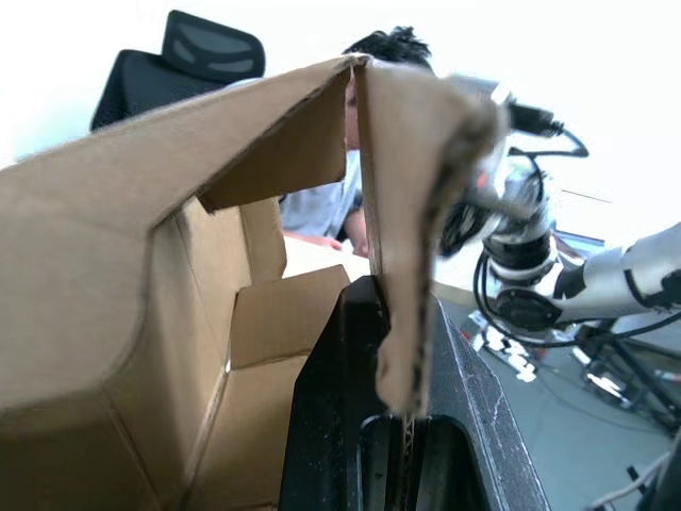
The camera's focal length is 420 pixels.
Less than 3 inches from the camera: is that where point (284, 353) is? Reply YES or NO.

NO

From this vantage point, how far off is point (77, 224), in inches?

approximately 2.9 inches

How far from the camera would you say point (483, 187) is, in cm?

approximately 26.7 centimeters

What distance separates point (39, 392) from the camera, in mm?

approximately 74 millimeters

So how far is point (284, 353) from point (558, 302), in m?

approximately 0.341 meters

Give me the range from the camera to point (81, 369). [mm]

approximately 75 millimeters

